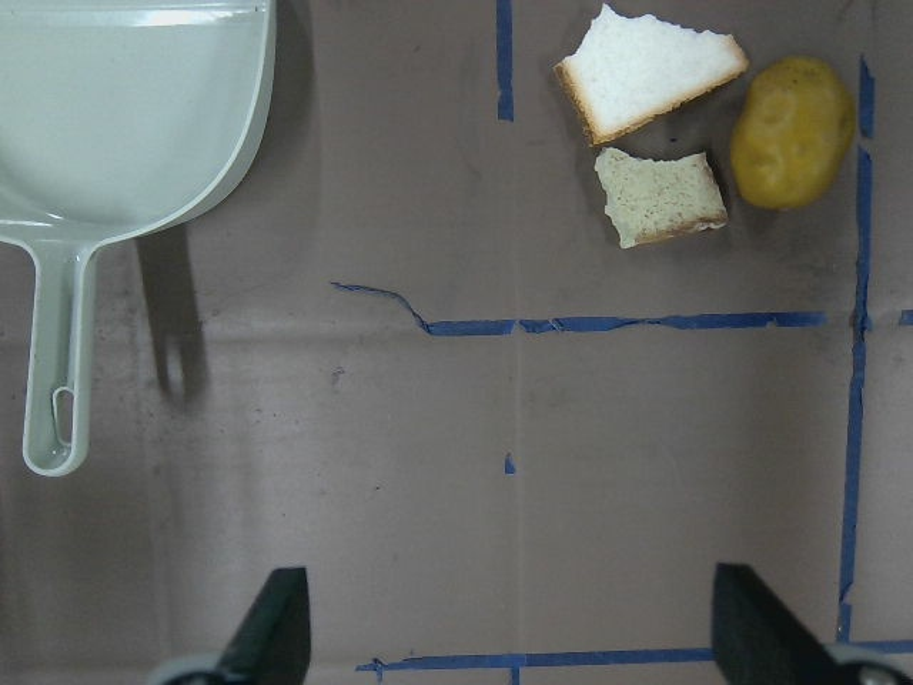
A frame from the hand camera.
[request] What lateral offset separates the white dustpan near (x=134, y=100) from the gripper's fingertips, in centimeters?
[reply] 22.1 centimeters left.
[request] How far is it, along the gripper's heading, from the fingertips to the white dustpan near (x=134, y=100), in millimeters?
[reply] Approximately 286 millimeters.
